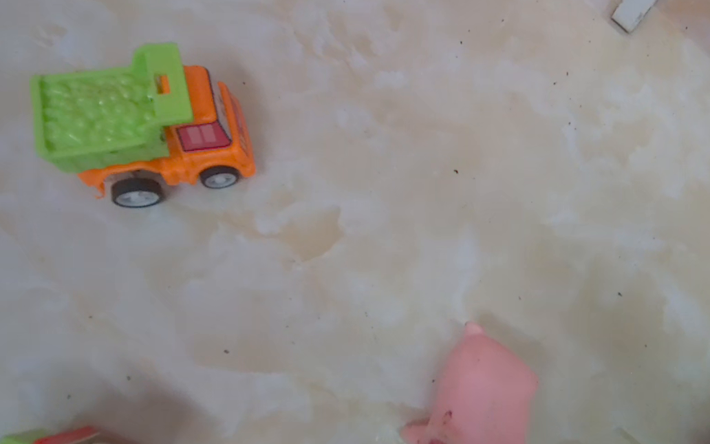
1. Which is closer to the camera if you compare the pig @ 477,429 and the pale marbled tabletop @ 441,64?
the pig
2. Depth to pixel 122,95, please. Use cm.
14.7 cm
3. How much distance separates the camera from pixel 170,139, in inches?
5.8 in
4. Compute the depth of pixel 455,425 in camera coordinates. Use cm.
12.4 cm
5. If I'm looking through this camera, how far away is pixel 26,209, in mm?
167 mm
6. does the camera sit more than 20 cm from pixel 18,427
no
